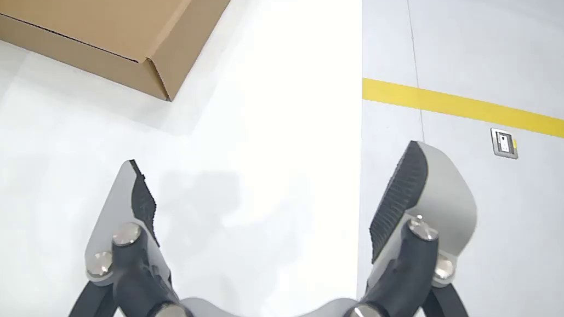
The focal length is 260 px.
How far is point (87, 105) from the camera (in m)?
0.24
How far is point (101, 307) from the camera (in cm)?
7.3
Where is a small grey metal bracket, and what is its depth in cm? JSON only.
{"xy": [504, 142], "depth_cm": 101.1}
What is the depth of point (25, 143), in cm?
22.3
